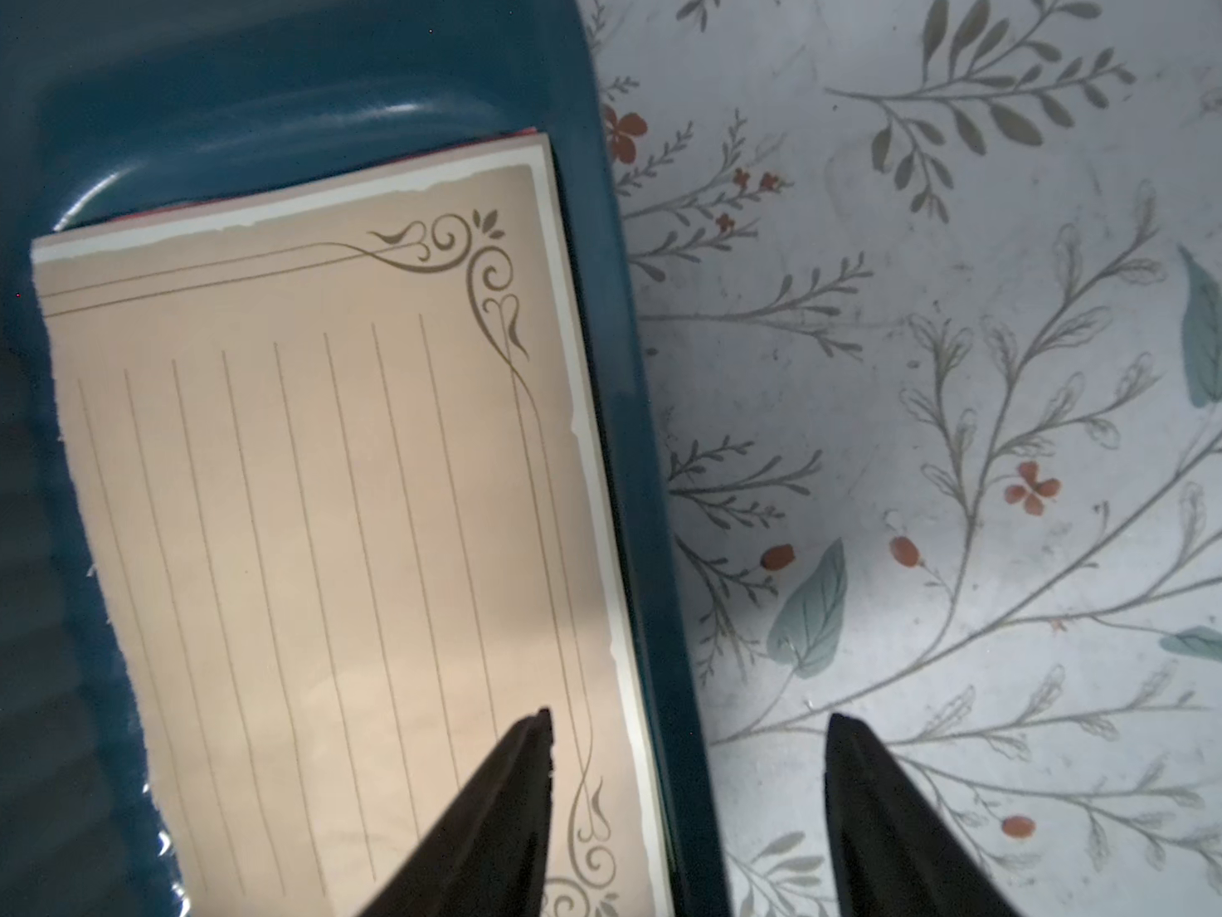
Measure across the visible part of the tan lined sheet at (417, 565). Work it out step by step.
True size: about 12.4 cm
Endpoints: (112, 619), (611, 531)
Size in the image = sqrt((611 - 112)^2 + (619 - 531)^2) = 507 px
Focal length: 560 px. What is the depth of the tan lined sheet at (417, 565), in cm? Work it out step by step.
Depth = focal length * true size / size in the image = 560 * 12.4 / 507 = 13.7 cm
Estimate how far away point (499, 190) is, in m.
0.129
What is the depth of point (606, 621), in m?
0.139
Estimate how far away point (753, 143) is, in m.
0.132
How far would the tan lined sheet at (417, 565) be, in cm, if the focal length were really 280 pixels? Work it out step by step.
Depth = focal length * true size / size in the image = 280 * 12.4 / 507 = 6.8 cm
